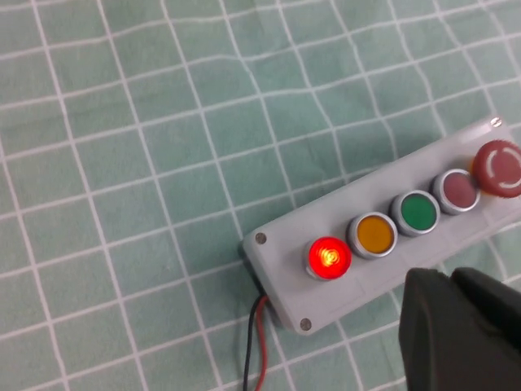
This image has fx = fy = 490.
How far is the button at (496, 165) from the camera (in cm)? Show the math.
Actual span ≈ 3.6 cm
Endpoints: (496, 140), (496, 195)
Apparent span = 195 - 140 = 55 px
Distance from the camera = focal length * actual span / apparent span = 490 * 3.6 / 55 = 32.1 cm
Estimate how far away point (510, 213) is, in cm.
33.2
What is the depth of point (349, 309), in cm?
30.0
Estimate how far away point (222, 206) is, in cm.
36.6
